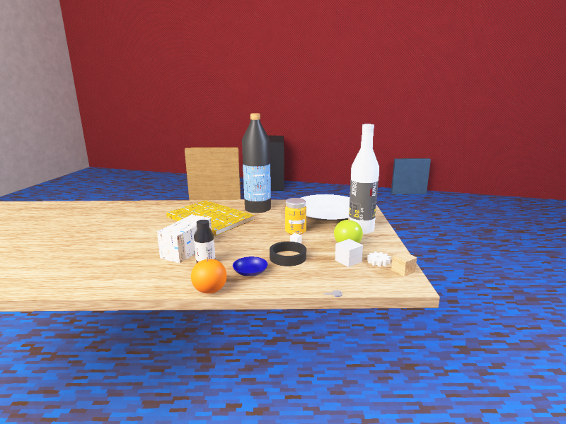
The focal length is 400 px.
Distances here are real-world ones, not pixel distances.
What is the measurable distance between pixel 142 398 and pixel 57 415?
271 mm

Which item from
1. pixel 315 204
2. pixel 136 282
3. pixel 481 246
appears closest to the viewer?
pixel 136 282

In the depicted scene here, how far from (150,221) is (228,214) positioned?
24.3cm

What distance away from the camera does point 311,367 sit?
1.536 m

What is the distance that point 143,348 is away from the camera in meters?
1.641

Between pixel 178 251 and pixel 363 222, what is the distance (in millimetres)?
509

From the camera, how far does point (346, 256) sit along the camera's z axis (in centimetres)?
94.1

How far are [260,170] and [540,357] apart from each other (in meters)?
1.351

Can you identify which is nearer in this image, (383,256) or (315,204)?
(383,256)

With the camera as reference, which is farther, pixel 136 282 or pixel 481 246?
pixel 481 246

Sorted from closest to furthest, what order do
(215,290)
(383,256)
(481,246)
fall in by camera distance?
(215,290) < (383,256) < (481,246)

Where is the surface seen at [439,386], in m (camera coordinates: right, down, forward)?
(0.566, 0.636, 1.439)

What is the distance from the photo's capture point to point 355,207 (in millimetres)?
1113

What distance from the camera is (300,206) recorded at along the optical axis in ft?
3.582

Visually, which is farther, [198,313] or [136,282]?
[198,313]

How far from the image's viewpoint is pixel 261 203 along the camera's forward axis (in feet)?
4.212

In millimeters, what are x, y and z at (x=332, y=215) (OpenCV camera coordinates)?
(155, 12, 1252)

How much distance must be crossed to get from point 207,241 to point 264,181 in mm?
397

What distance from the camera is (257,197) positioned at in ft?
4.178

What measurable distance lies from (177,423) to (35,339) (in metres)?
0.836

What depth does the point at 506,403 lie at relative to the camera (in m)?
1.365

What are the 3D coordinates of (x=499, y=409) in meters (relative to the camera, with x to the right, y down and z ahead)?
(0.735, 0.670, 1.343)

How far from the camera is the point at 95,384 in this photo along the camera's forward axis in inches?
57.50
